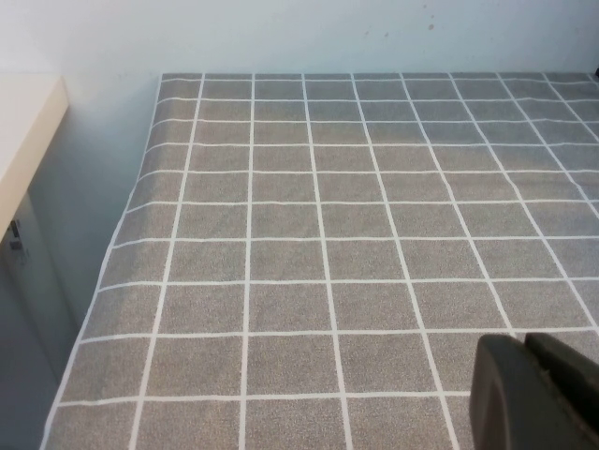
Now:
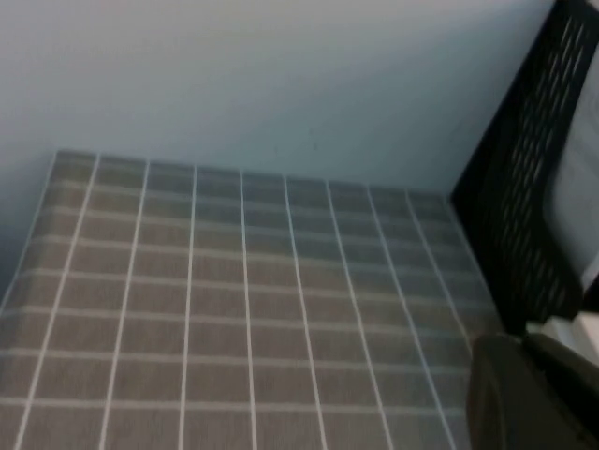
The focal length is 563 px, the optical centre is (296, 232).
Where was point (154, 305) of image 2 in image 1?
[281, 193]
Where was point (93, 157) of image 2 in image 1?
[198, 75]
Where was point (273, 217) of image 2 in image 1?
[395, 109]
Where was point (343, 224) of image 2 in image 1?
[476, 108]
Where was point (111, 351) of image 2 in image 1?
[244, 234]
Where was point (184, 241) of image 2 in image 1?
[302, 137]
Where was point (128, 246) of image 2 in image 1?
[245, 144]
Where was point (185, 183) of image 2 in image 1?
[294, 89]
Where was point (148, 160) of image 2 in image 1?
[253, 74]
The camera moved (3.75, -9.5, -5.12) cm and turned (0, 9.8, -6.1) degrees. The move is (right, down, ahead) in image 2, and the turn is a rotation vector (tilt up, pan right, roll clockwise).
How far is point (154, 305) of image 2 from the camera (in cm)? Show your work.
Match in image 1: (281, 193)
Lens distortion: small
Without the rotation = (281, 193) rotated by (0, -9.8, 6.1) degrees = (188, 186)
Disparity in y = 186 - 305 = -119 px
Pixels from centre = 186 - 232 = -46 px
Depth = (focal length × move down - pixels from centre × move ahead) / disparity = (563 × (-9.5) - (-46) × (-5.12)) / (-119) = (-5348.5 - 235.52) / (-119) = -5584.02 / (-119) = 46.9 cm
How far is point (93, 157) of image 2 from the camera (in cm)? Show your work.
Match in image 1: (198, 75)
Lens distortion: small
Without the rotation = (198, 75) rotated by (0, -9.8, 6.1) degrees = (113, 53)
Disparity in y = 53 - 157 = -104 px
Pixels from centre = 53 - 232 = -179 px
Depth = (focal length × move down - pixels from centre × move ahead) / disparity = (563 × (-9.5) - (-179) × (-5.12)) / (-104) = (-5348.5 - 916.48) / (-104) = -6264.98 / (-104) = 60.2 cm
